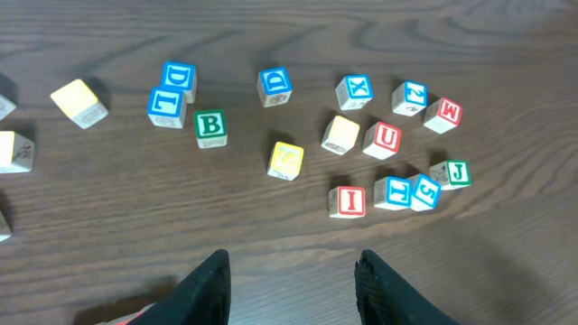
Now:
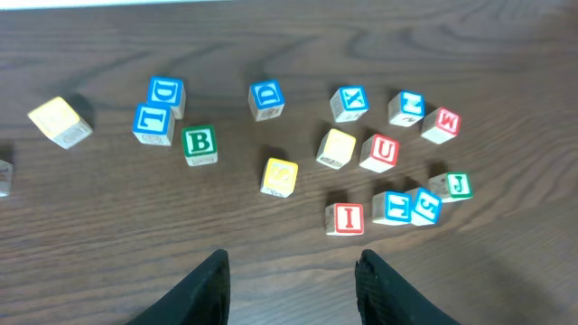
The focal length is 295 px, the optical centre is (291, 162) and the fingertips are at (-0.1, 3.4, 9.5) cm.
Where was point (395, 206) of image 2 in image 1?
[395, 190]
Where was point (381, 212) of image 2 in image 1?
[382, 196]
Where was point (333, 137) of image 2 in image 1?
[338, 124]
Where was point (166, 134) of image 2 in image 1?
[179, 117]
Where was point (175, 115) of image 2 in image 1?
[187, 99]
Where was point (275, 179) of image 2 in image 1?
[281, 161]
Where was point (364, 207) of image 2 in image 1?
[366, 191]
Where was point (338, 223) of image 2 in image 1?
[341, 205]
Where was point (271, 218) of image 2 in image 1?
[277, 199]
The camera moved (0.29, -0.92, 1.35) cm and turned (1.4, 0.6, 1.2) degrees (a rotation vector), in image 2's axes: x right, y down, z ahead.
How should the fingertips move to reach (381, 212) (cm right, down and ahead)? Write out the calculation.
Match in image 1: (382, 196)
Lens distortion: small
Corrected for the turn = (382, 196) rotated by (-1.4, -0.6, -1.2) degrees = (380, 201)
Parallax in y = 201 - 212 = -11 px
Pixels from centre = 201 - 162 = 39 px
Depth = (focal length · move down - pixels from centre · move ahead) / parallax = (295 · (-0.92) - 39 · 1.35) / (-11) = (-271.4 - 52.65) / (-11) = -324.05 / (-11) = 29.5 cm
Right of the camera = (x - centre x) · depth / focal length = (381 - 291) · 29.5 / 295 = 9.0 cm
Down from the camera = (y - centre y) · depth / focal length = (212 - 162) · 29.5 / 295 = 5.0 cm
Offset = (right, down, depth) - fingertips = (9.0, 5.0, 29.5) - (-0.1, 3.4, 9.5) = (9.1, 1.6, 20.0) cm
Is that point where the fingertips would close? no
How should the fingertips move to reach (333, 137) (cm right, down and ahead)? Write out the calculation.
Match in image 1: (338, 124)
Lens distortion: small
Corrected for the turn = (338, 124) rotated by (-1.4, -0.6, -1.2) degrees = (334, 130)
Parallax in y = 130 - 137 = -7 px, too small to triangulate
Estimated depth ≈ 30.7 cm
Right of the camera = (x - centre x) · depth / focal length = (333 - 291) · 30.7 / 295 = 4.4 cm
Down from the camera = (y - centre y) · depth / focal length = (137 - 162) · 30.7 / 295 = -2.6 cm
Offset = (right, down, depth) - fingertips = (4.4, -2.6, 30.7) - (-0.1, 3.4, 9.5) = (4.5, -6.0, 21.2) cm
Is that point where the fingertips would close? no
